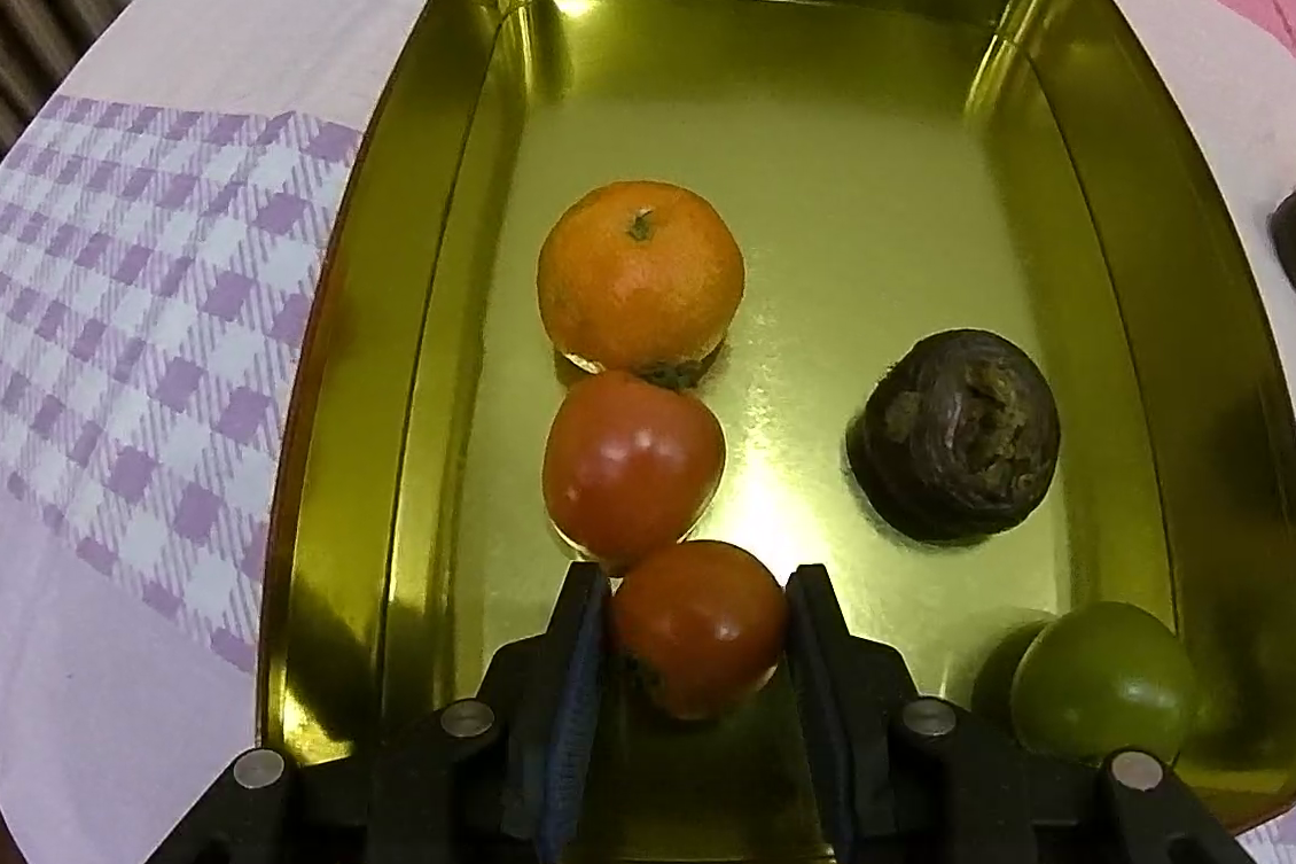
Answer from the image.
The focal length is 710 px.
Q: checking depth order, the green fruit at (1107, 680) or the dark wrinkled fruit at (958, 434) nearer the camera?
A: the green fruit
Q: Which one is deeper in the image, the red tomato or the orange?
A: the orange
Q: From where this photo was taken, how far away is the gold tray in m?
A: 0.120 m
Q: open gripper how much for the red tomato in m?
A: 0.026 m
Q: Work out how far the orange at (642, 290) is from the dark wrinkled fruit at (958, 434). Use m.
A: 0.063 m
